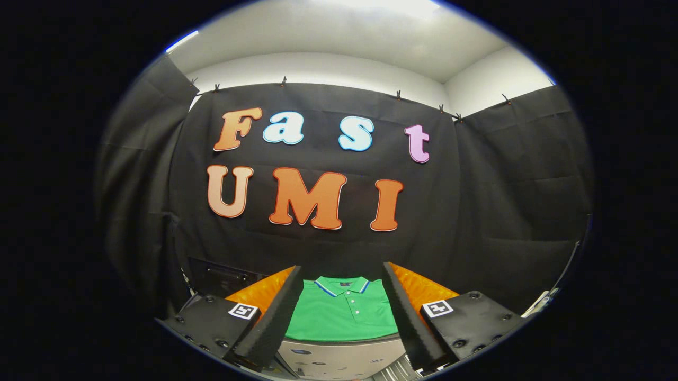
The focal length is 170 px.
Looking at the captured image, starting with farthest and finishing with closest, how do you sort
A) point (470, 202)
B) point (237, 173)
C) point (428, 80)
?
1. point (428, 80)
2. point (470, 202)
3. point (237, 173)

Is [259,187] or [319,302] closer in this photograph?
[319,302]

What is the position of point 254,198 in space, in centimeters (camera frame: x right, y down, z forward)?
(-51.6, 3.6, 89.2)

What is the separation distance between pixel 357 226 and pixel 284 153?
0.653m

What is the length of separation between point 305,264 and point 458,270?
1167mm

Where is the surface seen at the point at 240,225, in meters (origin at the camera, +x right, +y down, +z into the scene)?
(-0.622, 0.224, 0.871)

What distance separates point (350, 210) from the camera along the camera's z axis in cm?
97.5

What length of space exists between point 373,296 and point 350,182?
0.696m

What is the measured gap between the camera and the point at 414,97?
56.99 inches

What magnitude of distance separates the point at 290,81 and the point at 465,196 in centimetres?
193.5

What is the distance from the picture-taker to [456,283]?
95.2 cm

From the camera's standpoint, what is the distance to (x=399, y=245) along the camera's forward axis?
1.004 m

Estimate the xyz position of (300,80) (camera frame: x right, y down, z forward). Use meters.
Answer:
(-0.411, -1.211, 1.215)

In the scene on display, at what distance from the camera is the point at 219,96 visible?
0.854 m

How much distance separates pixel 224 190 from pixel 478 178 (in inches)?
71.48

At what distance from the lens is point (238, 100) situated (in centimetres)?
89.1

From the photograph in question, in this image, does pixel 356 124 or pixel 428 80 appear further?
pixel 428 80

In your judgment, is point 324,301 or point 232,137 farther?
point 232,137

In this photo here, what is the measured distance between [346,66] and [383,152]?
4.310ft

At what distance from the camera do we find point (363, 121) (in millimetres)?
1043

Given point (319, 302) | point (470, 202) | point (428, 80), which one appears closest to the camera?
point (319, 302)

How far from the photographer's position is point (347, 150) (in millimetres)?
1006

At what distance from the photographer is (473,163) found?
1088 mm
